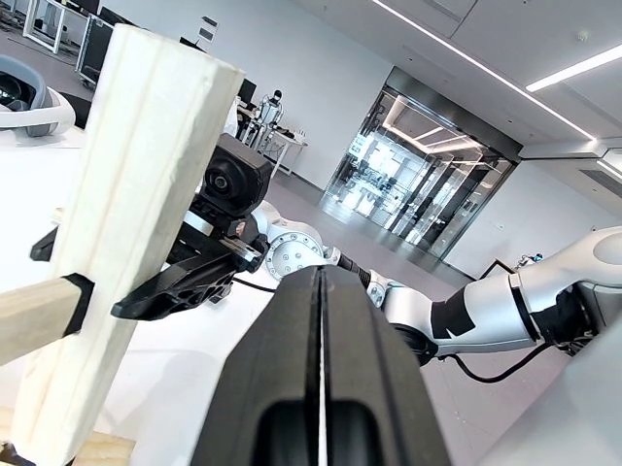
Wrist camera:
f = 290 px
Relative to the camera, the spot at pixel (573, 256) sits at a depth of 28 centimetres.
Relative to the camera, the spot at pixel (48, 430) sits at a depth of 16 centimetres.
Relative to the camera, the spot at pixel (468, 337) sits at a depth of 32 centimetres.
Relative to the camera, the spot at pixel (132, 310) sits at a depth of 14 centimetres.
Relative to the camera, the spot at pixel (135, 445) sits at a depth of 22 centimetres.
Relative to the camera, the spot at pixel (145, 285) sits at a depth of 15 centimetres.
